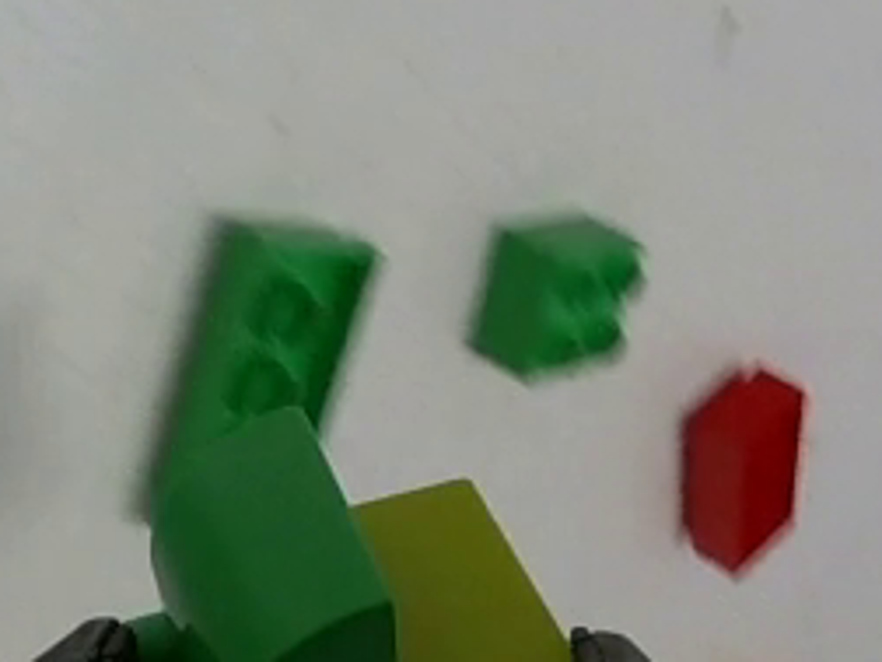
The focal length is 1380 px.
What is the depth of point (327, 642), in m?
0.124
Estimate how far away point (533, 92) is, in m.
0.295
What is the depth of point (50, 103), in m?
0.214
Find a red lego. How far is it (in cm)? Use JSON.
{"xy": [747, 432], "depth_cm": 40.9}
